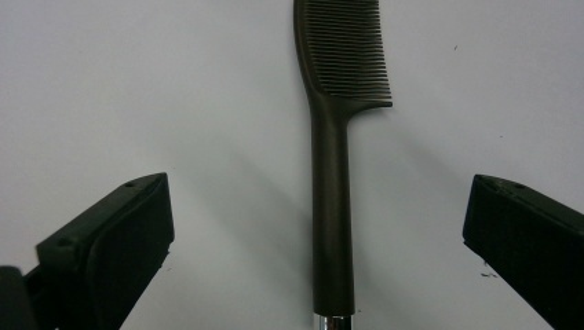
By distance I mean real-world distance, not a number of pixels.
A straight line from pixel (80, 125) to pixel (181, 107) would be 5.5 cm long.
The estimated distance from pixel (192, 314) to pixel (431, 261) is 12.4 cm.
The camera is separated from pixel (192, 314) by 14.6 cm.
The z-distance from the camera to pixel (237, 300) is 14.8 cm.
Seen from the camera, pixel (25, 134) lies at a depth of 16.1 cm.
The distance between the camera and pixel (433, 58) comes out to 17.6 cm.
